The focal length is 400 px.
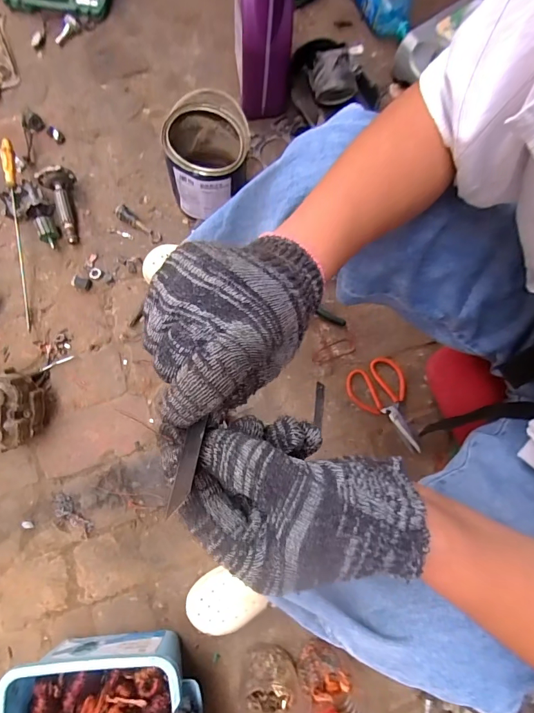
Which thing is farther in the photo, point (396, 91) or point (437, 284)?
point (396, 91)

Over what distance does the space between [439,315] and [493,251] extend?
3.58 inches

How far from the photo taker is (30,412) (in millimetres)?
729

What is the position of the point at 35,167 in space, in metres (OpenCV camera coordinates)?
(-0.493, -0.387, 0.851)

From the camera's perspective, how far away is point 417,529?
0.18 metres

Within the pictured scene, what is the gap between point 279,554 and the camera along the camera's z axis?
0.596ft

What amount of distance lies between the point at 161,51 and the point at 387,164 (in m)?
0.90

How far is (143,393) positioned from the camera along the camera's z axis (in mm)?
791

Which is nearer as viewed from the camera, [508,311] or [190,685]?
[508,311]

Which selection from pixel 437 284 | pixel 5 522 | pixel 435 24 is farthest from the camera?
pixel 435 24

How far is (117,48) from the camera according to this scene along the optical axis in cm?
94.0

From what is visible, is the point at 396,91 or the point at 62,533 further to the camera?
the point at 396,91

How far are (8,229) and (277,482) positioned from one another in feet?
2.90

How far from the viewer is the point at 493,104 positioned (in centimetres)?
27.5

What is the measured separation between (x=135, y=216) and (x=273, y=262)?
2.316 feet

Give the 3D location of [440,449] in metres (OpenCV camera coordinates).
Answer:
(0.330, 0.189, 0.780)

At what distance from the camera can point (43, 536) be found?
2.272ft

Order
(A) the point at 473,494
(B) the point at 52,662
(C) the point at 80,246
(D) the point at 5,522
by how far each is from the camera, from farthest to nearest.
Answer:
(C) the point at 80,246 → (D) the point at 5,522 → (B) the point at 52,662 → (A) the point at 473,494

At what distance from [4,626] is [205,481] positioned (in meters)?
0.76

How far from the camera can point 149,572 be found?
0.69 meters

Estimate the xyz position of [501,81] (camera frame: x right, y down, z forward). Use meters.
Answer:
(0.137, -0.160, 0.267)

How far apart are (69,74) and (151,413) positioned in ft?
2.54

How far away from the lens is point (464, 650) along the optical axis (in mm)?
275
